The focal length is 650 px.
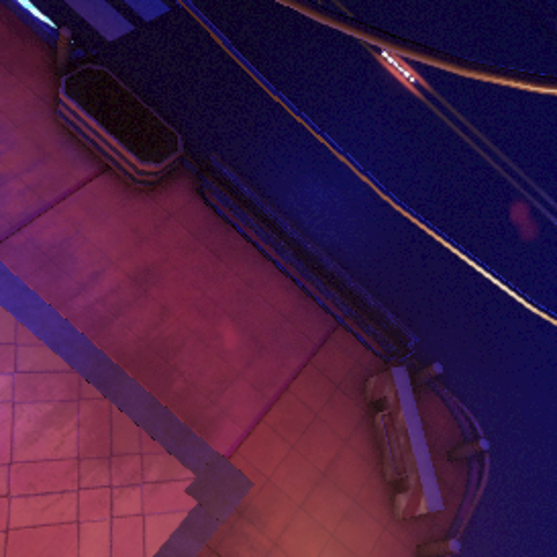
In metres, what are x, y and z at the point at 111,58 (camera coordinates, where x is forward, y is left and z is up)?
(13.56, 3.23, 4.38)

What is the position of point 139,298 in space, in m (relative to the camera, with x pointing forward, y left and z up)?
(11.33, 2.25, -0.35)

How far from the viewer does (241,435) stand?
10.9m

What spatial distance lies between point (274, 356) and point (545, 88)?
9.32m

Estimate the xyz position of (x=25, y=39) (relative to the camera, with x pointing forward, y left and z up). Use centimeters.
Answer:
(1284, 459, 443)

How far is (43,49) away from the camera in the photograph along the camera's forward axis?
12879 mm

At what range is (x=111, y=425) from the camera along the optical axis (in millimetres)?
10291

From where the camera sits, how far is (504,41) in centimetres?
1865

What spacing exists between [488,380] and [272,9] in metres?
10.0

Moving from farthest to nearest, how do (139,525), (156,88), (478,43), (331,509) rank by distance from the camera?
1. (478,43)
2. (156,88)
3. (331,509)
4. (139,525)

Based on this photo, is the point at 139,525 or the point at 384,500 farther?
the point at 384,500

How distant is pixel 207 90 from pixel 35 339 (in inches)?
253

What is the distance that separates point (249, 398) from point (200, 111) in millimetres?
6142

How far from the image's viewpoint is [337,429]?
1144 centimetres

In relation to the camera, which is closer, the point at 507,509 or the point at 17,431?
the point at 17,431

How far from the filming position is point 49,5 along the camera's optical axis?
1363 cm

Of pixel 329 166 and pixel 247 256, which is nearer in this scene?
pixel 247 256

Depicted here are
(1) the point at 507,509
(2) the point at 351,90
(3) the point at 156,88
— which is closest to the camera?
(1) the point at 507,509

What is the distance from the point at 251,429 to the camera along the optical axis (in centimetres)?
1095

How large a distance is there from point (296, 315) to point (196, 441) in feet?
9.79

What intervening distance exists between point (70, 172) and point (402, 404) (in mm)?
7063

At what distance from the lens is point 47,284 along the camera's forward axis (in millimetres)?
10941

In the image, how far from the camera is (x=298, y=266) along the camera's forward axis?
12651mm
